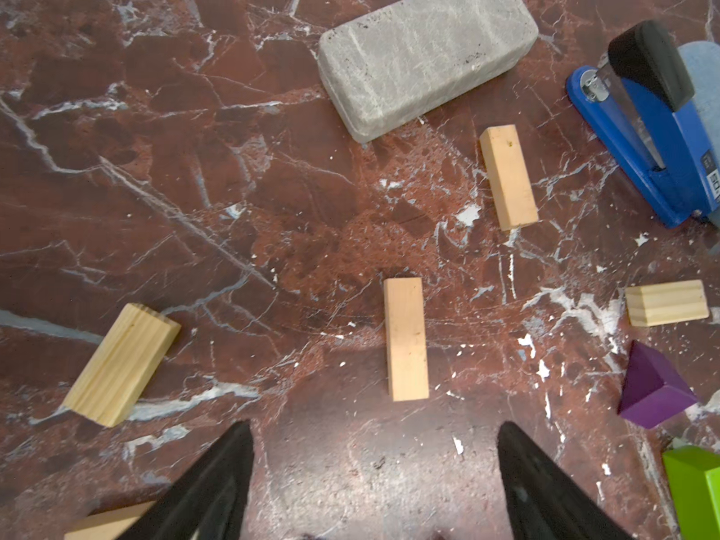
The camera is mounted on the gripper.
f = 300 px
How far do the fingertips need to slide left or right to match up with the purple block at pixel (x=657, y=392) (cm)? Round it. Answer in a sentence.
To line the gripper up with the purple block at pixel (x=657, y=392), it needs to move 20 cm right.
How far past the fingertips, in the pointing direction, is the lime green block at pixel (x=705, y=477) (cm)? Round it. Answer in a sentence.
The fingertips would come level with the lime green block at pixel (x=705, y=477) after a forward move of 6 cm.
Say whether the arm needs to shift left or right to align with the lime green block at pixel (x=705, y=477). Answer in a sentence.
The lime green block at pixel (x=705, y=477) lies to the gripper's right.
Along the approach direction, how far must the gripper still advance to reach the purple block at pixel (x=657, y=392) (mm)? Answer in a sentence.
The approach-axis offset between the TCP and the purple block at pixel (x=657, y=392) is 92 mm.
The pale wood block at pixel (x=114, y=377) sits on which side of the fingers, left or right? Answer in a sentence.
Aligning the TCP with the pale wood block at pixel (x=114, y=377) requires a shift to the left.
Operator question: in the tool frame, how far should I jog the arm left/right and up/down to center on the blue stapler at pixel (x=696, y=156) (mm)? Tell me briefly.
You'd move 243 mm right and 57 mm up.
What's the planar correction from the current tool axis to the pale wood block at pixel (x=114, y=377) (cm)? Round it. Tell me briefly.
Move the gripper 15 cm left and 4 cm down.
